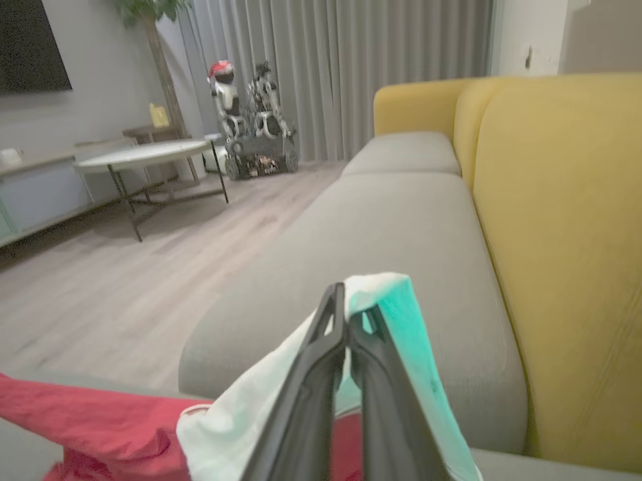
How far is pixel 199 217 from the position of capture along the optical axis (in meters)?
2.307

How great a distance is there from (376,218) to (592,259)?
2.025 feet

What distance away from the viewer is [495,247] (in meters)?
0.747

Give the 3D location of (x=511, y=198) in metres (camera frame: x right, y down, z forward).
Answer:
(0.393, -0.088, 0.657)

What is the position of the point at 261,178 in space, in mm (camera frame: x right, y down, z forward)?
(-550, -574, 3193)

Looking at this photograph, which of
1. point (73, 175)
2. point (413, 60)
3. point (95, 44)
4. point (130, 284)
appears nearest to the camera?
point (130, 284)

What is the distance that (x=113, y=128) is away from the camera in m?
2.910

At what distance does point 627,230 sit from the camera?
0.919ft

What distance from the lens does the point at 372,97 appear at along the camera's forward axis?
336.1 cm

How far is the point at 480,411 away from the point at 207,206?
7.929ft

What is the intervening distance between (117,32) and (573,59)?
10.975 feet

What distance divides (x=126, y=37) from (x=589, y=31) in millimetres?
3403

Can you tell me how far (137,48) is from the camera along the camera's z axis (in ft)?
10.289

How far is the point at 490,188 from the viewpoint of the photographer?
0.885m

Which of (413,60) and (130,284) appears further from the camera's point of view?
(413,60)

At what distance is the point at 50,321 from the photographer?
4.363 feet

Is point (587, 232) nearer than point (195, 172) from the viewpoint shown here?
Yes

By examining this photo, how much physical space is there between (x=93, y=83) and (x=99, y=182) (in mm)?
936

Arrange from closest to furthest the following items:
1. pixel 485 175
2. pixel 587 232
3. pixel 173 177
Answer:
pixel 587 232, pixel 485 175, pixel 173 177

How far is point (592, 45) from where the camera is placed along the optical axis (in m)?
1.008

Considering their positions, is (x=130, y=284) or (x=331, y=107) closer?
(x=130, y=284)

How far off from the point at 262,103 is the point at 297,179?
0.872m

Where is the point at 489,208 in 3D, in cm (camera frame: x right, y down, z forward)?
(45.5, -8.7, 86.8)
